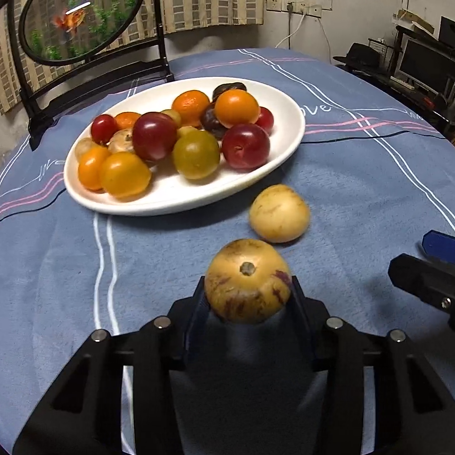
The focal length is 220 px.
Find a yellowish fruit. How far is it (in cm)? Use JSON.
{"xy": [248, 278], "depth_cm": 10.0}
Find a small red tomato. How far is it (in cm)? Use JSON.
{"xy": [104, 127], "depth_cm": 16.2}
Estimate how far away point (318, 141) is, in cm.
21.5
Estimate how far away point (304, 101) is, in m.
0.272
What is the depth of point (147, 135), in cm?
14.2
